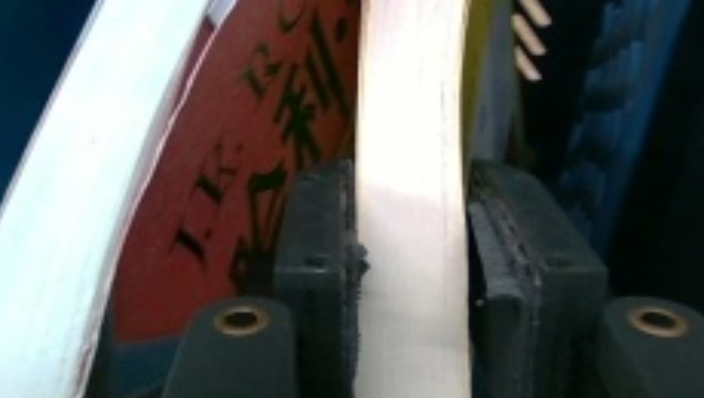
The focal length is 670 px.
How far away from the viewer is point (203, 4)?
0.090 m

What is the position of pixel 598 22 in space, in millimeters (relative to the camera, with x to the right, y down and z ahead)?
(89, -64, 237)

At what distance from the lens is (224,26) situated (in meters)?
0.091

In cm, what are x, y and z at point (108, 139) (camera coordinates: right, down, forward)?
(-3.1, -0.8, 8.3)

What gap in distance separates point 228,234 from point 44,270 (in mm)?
22

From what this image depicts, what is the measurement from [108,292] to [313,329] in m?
0.023

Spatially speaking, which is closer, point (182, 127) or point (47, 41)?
point (182, 127)

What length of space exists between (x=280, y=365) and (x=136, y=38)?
52 millimetres

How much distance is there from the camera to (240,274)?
3.35 inches

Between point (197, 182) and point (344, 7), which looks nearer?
point (197, 182)

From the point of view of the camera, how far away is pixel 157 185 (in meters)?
0.082

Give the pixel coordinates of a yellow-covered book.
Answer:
[433,35]

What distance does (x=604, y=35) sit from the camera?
20.7 cm

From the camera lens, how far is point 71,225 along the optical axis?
0.258ft

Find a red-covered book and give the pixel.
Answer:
(286,65)

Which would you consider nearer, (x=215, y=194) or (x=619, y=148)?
(x=215, y=194)

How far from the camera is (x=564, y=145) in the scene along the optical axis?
1.022ft

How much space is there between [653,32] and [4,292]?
111mm

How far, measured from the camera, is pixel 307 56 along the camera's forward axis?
9.6 centimetres
